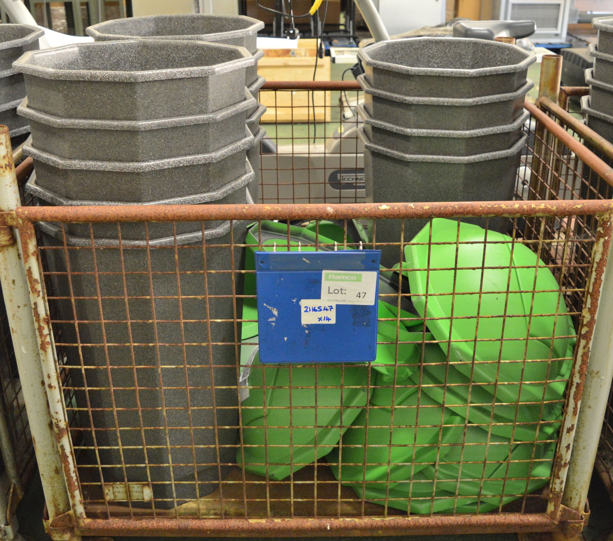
Query: How much is the width of the green plastic lid located at [437, 454]? Give it in m.
Result: About 0.47 m.
Query: What's the depth of the stack of grey plastic bin located at [146, 161] in this frame? Give it in m.
Result: About 1.97 m.
Query: I'm curious how long the stack of grey plastic bin located at [146, 161] is. Give it in m.
Result: About 0.94 m.
Query: Let me know the depth of the grey plastic bin located at [153, 357]. Give it in m.
Result: About 2.13 m.
Query: What is the distance between the camera and the green plastic lid located at [437, 454]? Give it in m.
Result: About 2.19 m.
